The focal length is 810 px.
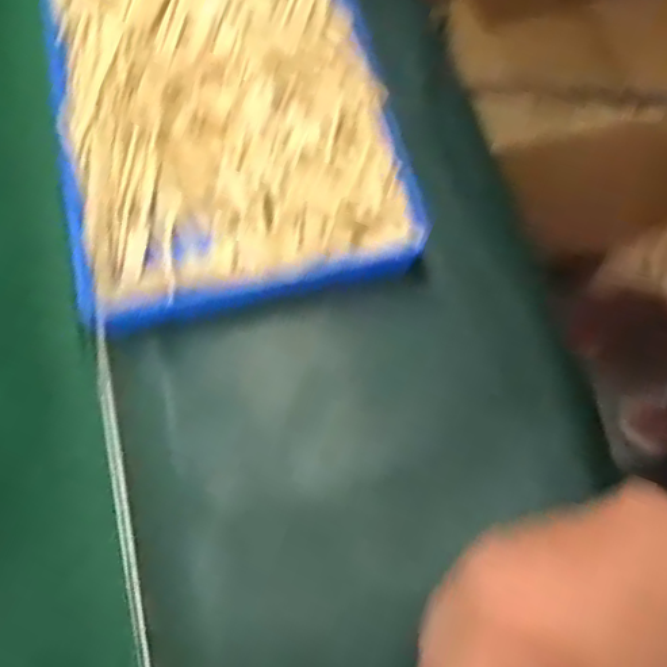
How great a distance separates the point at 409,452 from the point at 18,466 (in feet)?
0.956

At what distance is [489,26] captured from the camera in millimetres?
1189

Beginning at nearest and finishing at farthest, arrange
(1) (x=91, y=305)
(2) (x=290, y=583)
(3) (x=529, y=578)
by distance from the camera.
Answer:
1. (3) (x=529, y=578)
2. (1) (x=91, y=305)
3. (2) (x=290, y=583)

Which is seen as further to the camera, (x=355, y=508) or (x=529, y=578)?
(x=355, y=508)

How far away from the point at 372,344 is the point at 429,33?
26.3 cm

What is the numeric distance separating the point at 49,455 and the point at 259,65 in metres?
0.331

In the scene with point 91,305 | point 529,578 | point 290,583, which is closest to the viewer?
point 529,578

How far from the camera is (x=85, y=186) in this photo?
1.811 feet

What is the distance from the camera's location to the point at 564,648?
0.318 meters

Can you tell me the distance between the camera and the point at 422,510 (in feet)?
2.084

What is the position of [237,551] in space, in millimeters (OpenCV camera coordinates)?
(-70, 150, 595)

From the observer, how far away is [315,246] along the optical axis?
0.556 meters

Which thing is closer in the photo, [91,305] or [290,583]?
[91,305]

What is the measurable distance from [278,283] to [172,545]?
0.647 feet

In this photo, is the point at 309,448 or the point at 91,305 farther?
the point at 309,448

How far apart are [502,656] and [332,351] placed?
330mm

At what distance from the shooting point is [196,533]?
0.589 m

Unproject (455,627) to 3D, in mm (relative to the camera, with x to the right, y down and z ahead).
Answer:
(44, 109, 337)

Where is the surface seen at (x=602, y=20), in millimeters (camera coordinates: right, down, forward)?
(374, -440, 1152)

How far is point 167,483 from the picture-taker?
23.18 inches

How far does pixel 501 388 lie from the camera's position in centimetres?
63.7

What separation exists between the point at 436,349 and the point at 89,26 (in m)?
0.365

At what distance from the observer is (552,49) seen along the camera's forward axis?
120.6cm
